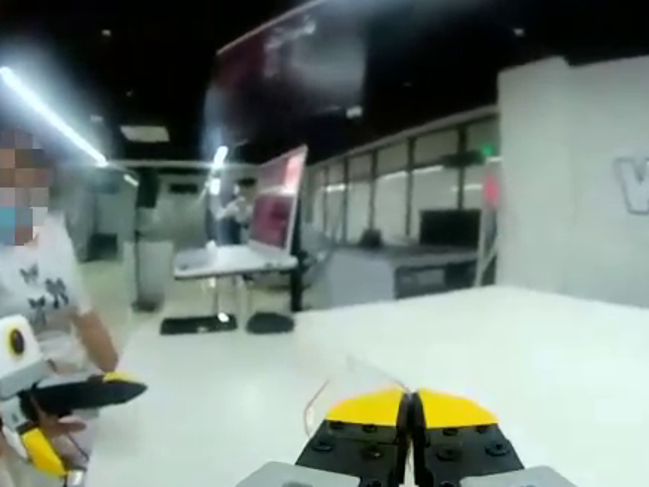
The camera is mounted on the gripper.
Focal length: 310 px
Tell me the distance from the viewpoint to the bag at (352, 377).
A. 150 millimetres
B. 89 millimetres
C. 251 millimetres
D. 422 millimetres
D
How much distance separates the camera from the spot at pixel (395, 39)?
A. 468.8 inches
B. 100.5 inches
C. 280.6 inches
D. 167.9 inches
B
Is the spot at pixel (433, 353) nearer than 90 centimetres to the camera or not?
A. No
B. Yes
B
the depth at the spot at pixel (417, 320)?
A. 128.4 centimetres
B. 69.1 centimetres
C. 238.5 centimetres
B
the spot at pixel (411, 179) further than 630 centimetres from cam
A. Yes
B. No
B
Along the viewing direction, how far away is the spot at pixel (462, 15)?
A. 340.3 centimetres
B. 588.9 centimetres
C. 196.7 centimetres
C
